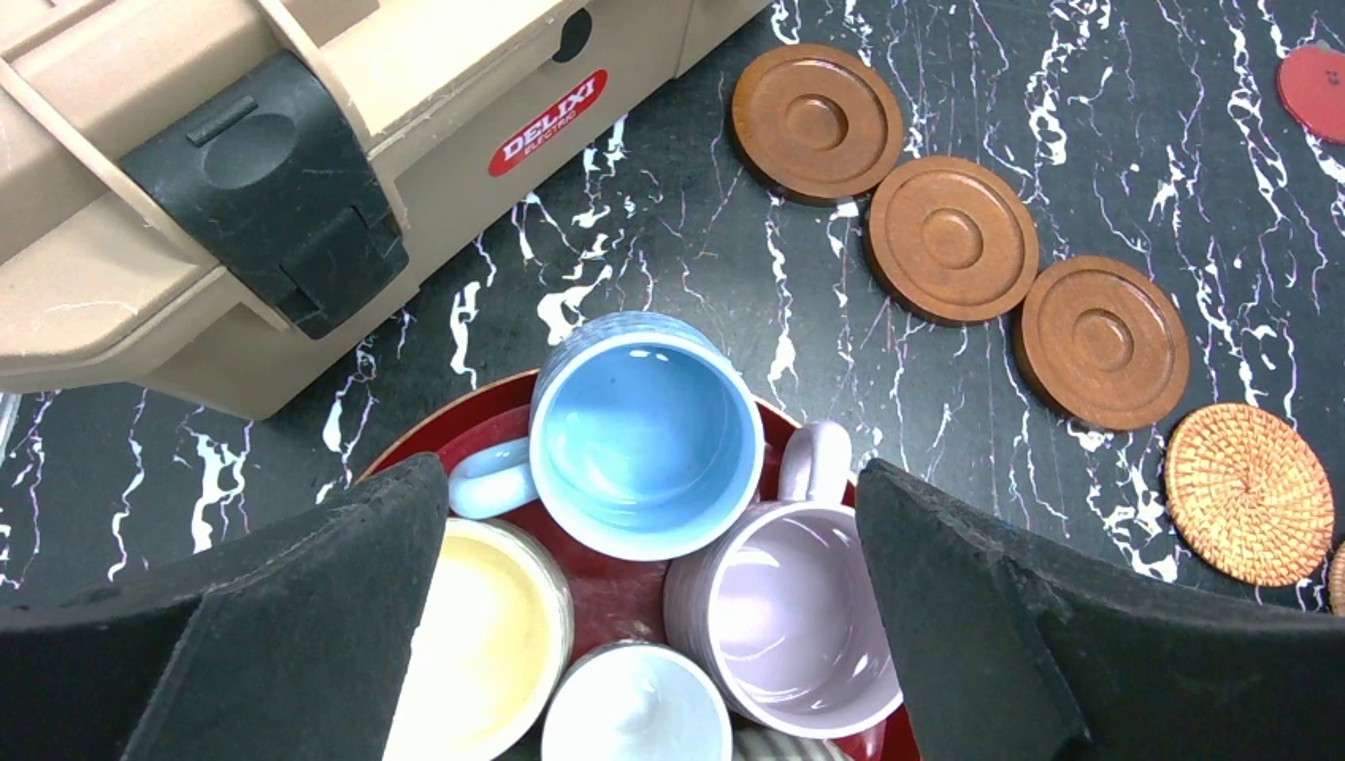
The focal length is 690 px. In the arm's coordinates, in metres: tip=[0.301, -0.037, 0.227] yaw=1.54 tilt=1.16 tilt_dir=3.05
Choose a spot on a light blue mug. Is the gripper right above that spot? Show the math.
Light blue mug: pixel (636, 455)
Where the gripper would land: (607, 520)
Offset right in the image ≈ 0.016 m
Offset up in the image ≈ 0.035 m
Image right, in the arm's axes = (cos(yaw), sin(yaw)) = (cos(1.54), sin(1.54)) = (0.031, 1.000)
Image up, in the arm's axes = (-sin(yaw), cos(yaw)) = (-1.000, 0.031)
Move = offset right × image right + offset up × image up = 0.016 × (0.031, 1.000) + 0.035 × (-1.000, 0.031) = (-0.035, 0.017) m
Target = tip + move = (0.301, -0.037) + (-0.035, 0.017) = (0.266, -0.020) m
Length of the move = √((-0.035)² + 0.017²) = 0.039 m
Lined up (within 0.02 m)? 0.039 ≥ 0.02, so no
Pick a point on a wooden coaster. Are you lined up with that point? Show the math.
Wooden coaster: pixel (950, 241)
Where the gripper would land: (607, 520)
Offset right in the image ≈ 0.208 m
Offset up in the image ≈ 0.176 m
Image right, in the arm's axes = (cos(yaw), sin(yaw)) = (cos(1.54), sin(1.54)) = (0.031, 1.000)
Image up, in the arm's axes = (-sin(yaw), cos(yaw)) = (-1.000, 0.031)
Move = offset right × image right + offset up × image up = 0.208 × (0.031, 1.000) + 0.176 × (-1.000, 0.031) = (-0.170, 0.213) m
Target = tip + move = (0.301, -0.037) + (-0.170, 0.213) = (0.131, 0.176) m
Length of the move = √((-0.170)² + 0.213²) = 0.273 m
Lined up (within 0.02 m)? 0.273 ≥ 0.02, so no
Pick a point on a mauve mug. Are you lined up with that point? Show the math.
Mauve mug: pixel (773, 619)
Where the gripper would land: (607, 520)
Offset right in the image ≈ 0.085 m
Offset up in the image ≈ -0.041 m
Image right, in the arm's axes = (cos(yaw), sin(yaw)) = (cos(1.54), sin(1.54)) = (0.031, 1.000)
Image up, in the arm's axes = (-sin(yaw), cos(yaw)) = (-1.000, 0.031)
Move = offset right × image right + offset up × image up = 0.085 × (0.031, 1.000) + (-0.041) × (-1.000, 0.031) = (0.044, 0.084) m
Target = tip + move = (0.301, -0.037) + (0.044, 0.084) = (0.345, 0.047) m
Length of the move = √(0.044² + 0.084²) = 0.095 m
Lined up (within 0.02 m)? 0.095 ≥ 0.02, so no
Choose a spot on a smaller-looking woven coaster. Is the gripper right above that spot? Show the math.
Smaller-looking woven coaster: pixel (1249, 490)
Where the gripper would land: (607, 520)
Offset right in the image ≈ 0.381 m
Offset up in the image ≈ 0.029 m
Image right, in the arm's axes = (cos(yaw), sin(yaw)) = (cos(1.54), sin(1.54)) = (0.031, 1.000)
Image up, in the arm's axes = (-sin(yaw), cos(yaw)) = (-1.000, 0.031)
Move = offset right × image right + offset up × image up = 0.381 × (0.031, 1.000) + 0.029 × (-1.000, 0.031) = (-0.017, 0.382) m
Target = tip + move = (0.301, -0.037) + (-0.017, 0.382) = (0.284, 0.345) m
Length of the move = √((-0.017)² + 0.382²) = 0.382 m
Lined up (within 0.02 m)? 0.382 ≥ 0.02, so no
